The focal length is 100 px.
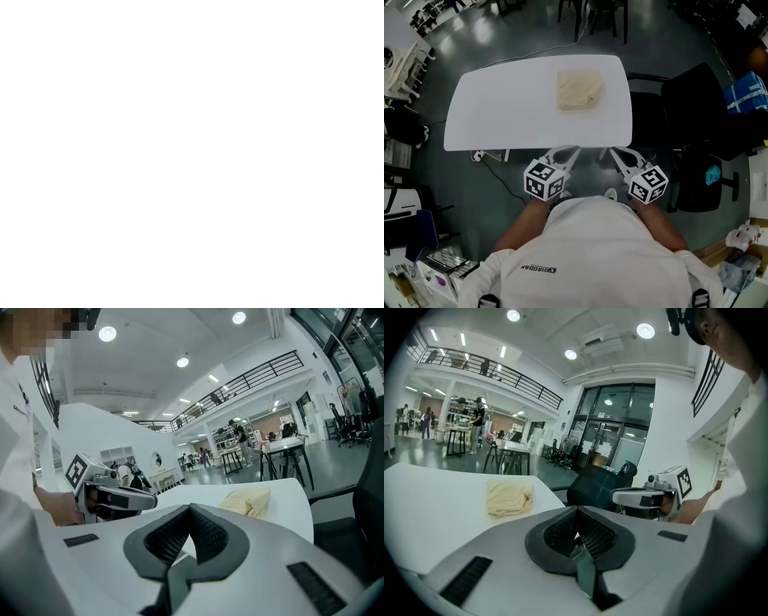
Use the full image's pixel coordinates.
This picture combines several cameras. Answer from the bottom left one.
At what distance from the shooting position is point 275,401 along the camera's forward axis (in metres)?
4.06

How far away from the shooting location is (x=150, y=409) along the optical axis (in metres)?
7.91

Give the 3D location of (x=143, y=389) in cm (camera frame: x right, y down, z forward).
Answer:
(-320.2, -468.3, 546.7)

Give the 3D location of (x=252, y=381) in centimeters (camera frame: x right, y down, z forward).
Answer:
(270.1, -344.7, 337.4)

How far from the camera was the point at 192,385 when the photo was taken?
218.87 inches

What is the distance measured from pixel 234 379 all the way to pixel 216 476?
14.355 feet

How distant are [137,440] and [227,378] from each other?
23.179 ft

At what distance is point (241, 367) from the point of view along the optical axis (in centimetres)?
356.6

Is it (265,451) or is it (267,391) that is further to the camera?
(267,391)

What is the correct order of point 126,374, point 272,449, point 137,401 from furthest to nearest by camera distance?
point 137,401, point 126,374, point 272,449

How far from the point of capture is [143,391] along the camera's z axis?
5.66 m

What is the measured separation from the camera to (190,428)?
576.9 cm

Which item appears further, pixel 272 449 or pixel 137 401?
pixel 137 401

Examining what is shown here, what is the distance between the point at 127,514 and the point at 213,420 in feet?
19.47

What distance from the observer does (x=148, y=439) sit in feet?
12.18

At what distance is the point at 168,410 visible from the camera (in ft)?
28.95

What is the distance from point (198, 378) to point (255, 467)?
569.7 centimetres

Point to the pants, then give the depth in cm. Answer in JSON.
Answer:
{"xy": [247, 502], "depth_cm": 36.5}
